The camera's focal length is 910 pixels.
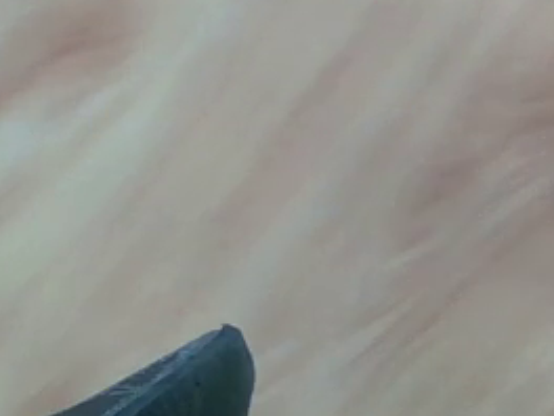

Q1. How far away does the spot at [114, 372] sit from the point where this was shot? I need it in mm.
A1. 402mm

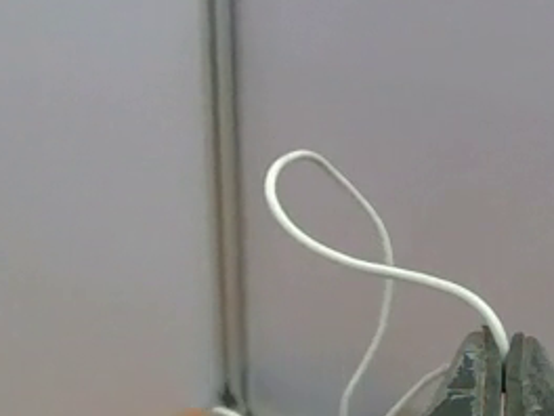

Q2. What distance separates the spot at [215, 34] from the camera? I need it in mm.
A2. 991mm

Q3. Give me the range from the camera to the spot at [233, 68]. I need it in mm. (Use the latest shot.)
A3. 1006mm

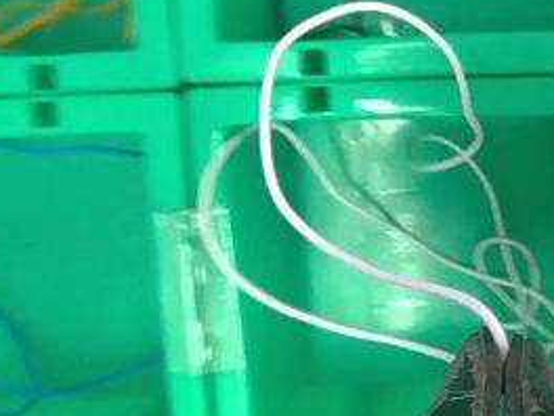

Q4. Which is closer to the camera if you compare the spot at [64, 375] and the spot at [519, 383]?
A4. the spot at [519, 383]

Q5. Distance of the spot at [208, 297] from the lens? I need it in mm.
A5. 259mm

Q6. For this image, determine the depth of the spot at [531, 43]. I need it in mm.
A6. 230mm

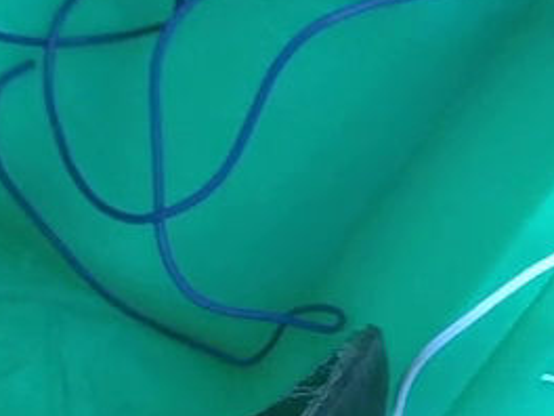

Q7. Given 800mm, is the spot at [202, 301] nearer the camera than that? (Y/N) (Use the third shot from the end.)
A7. N

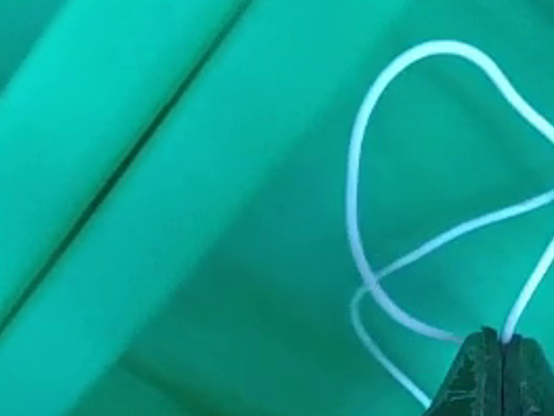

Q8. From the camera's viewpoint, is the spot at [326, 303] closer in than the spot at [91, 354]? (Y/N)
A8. N

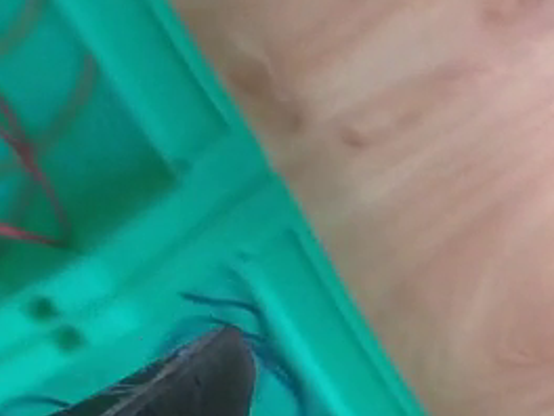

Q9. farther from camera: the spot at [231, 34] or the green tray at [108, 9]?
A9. the spot at [231, 34]

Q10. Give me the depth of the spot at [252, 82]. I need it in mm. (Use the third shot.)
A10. 251mm

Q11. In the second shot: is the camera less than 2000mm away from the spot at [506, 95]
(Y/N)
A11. Y

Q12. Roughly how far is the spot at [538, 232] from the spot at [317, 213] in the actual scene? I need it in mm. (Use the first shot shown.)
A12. 92mm

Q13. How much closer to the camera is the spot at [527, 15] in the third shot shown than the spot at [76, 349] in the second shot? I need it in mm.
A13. 633mm

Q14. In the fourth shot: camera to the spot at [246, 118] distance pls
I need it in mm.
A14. 215mm

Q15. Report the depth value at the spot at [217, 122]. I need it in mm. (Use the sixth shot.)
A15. 266mm

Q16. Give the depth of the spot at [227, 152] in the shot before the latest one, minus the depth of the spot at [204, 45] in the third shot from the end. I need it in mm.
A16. -129mm

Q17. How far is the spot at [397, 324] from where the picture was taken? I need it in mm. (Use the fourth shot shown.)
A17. 170mm

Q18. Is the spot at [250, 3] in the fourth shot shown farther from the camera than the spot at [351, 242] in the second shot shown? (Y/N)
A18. N

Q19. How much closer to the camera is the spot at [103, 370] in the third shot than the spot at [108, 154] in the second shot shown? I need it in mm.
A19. 563mm

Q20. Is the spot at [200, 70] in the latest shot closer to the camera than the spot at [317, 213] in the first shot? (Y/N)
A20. Y

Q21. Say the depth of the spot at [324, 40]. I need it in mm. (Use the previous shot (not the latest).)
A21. 78mm

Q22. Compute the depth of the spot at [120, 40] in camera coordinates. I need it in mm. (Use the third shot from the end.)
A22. 211mm

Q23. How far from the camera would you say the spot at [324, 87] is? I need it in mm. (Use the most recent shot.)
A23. 297mm

